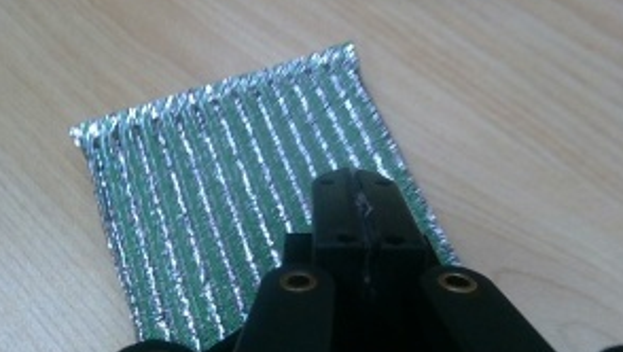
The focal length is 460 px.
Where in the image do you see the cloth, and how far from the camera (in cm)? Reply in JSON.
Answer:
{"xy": [217, 179], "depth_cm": 14.6}

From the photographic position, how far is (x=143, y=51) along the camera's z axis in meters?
0.170

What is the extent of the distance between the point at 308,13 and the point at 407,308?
135 millimetres

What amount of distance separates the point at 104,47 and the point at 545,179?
16.1cm

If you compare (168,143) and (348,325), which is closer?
(348,325)

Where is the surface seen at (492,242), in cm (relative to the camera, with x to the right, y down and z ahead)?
(5.4, 2.0, 13.9)

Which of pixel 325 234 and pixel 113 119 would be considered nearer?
pixel 325 234

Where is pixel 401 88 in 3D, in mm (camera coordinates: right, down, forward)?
(32, -31, 165)

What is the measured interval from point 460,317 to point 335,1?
15.0cm

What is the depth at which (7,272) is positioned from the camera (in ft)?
0.427

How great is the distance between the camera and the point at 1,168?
0.479 feet

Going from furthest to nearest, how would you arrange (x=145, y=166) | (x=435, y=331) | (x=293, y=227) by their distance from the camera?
(x=145, y=166) > (x=293, y=227) > (x=435, y=331)

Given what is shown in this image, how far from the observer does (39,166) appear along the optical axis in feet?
0.481

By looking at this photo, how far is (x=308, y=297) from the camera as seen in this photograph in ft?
0.228

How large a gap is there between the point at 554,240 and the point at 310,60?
100mm

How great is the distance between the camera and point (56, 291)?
0.420ft

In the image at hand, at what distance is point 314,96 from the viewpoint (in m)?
0.162

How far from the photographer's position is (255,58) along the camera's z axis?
0.557ft
